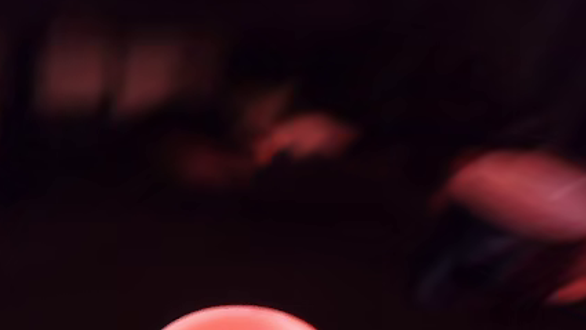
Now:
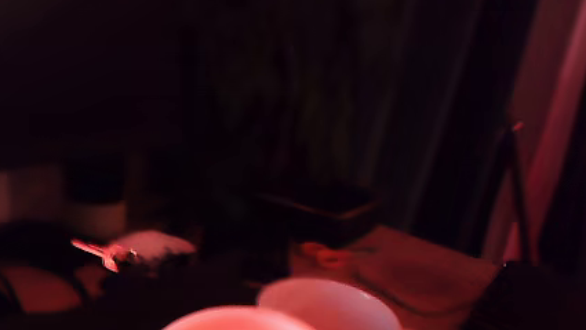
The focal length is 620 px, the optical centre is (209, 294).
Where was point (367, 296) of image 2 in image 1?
[548, 193]
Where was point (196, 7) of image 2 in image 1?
out of view
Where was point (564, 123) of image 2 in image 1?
out of view
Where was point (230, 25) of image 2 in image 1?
out of view
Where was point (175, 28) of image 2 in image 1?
out of view
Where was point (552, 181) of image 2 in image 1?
out of view
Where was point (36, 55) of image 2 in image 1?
out of view
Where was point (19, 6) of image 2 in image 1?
out of view
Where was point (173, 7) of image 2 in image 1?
out of view
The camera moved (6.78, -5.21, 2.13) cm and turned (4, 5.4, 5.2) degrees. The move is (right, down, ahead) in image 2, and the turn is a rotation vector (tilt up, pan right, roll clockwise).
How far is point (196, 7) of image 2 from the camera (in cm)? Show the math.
In image 1: out of view, so can't triangulate
Estimated depth ≈ 53.4 cm
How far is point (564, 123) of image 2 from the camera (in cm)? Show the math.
In image 1: out of view, so can't triangulate
Estimated depth ≈ 157.4 cm
